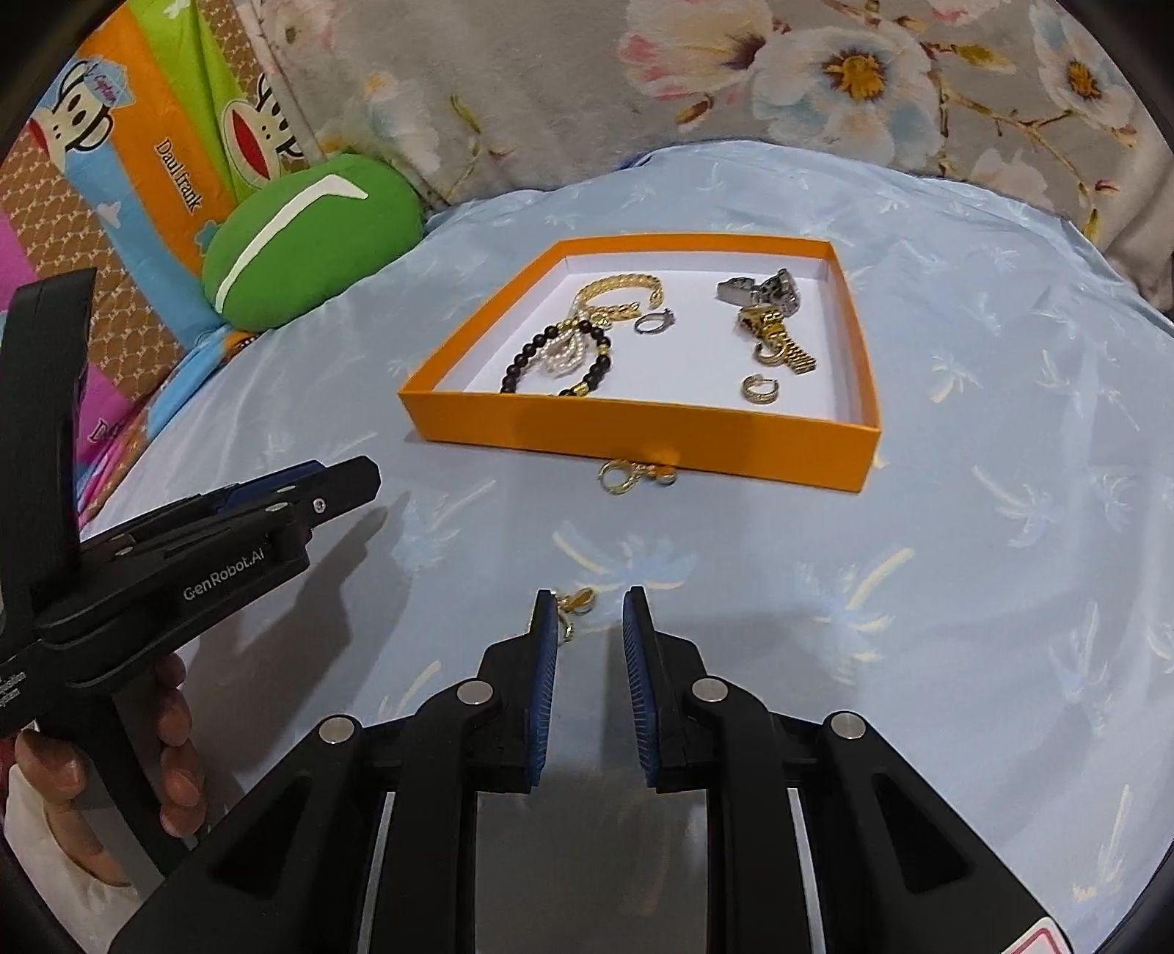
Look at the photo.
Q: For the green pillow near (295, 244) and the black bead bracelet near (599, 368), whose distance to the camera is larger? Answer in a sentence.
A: The more distant is the green pillow.
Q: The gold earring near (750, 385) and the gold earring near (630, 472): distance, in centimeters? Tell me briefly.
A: Roughly 7.6cm in a straight line.
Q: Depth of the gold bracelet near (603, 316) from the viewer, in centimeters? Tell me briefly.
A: 26.2cm, roughly.
